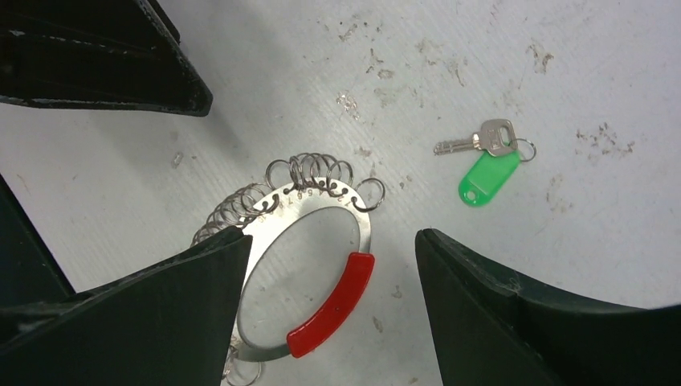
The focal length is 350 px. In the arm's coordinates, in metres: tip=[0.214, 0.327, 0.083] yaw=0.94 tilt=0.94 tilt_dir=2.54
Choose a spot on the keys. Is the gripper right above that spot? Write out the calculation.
Keys: pixel (486, 161)
Where the gripper would land: (337, 228)
Gap right in the picture ≈ 0.098 m
Gap up in the picture ≈ 0.044 m
Picture right, in the arm's axes = (cos(yaw), sin(yaw)) = (cos(0.94), sin(0.94)) = (0.590, 0.808)
Picture up, in the arm's axes = (-sin(yaw), cos(yaw)) = (-0.808, 0.590)
Move = gap right · picture right + gap up · picture up = 0.098 · (0.590, 0.808) + 0.044 · (-0.808, 0.590) = (0.022, 0.105) m
Target = tip + move = (0.214, 0.327) + (0.022, 0.105) = (0.236, 0.432) m
Length of the move = √(0.022² + 0.105²) = 0.107 m
Lined up (within 0.02 m)? 0.107 ≥ 0.02, so no
